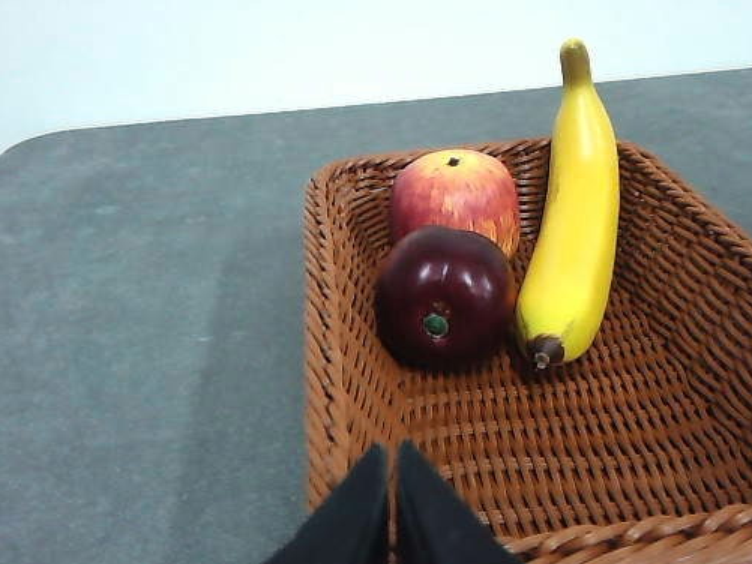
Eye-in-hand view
Q1. To move the view from the yellow banana over to the dark red round fruit at pixel <446, 297>, should the camera pan right or left?
A1. left

Q2. If a divider were set up midway between the dark red round fruit at pixel <446, 297> and the yellow banana, which compartment would the dark red round fruit at pixel <446, 297> end up in, from the camera's view: right or left?
A2. left

